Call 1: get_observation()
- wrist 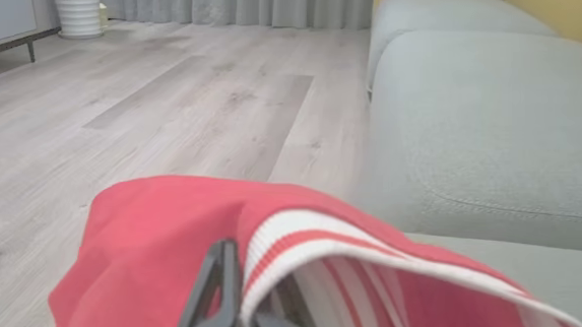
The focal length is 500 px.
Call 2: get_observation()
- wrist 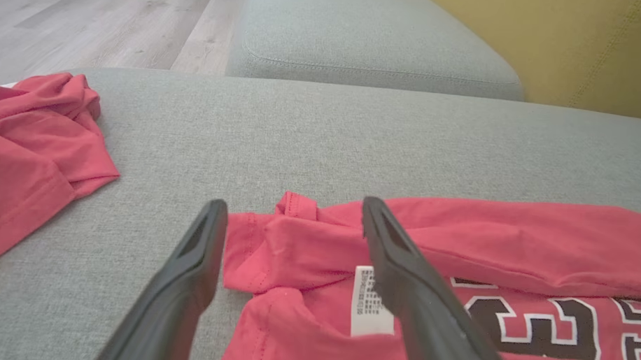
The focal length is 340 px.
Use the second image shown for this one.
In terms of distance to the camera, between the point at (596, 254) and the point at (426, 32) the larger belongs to the point at (426, 32).
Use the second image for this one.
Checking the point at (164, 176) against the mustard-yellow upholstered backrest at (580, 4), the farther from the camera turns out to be the mustard-yellow upholstered backrest at (580, 4).
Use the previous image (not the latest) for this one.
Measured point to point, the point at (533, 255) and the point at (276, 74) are 215 cm apart.
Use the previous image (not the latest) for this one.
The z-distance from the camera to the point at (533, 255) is 43 cm.
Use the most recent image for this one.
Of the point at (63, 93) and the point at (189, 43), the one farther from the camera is the point at (189, 43).
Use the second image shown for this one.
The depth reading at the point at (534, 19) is 71 cm.
